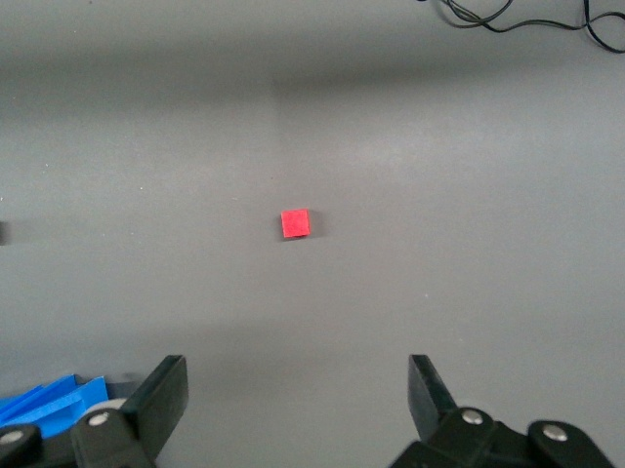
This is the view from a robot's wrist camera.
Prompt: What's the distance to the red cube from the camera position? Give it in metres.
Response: 0.532 m.

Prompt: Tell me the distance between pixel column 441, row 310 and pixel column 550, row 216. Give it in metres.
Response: 0.211 m.

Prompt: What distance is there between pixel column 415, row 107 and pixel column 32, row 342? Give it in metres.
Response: 0.684 m.

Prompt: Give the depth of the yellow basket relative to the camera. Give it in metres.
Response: No yellow basket in view.

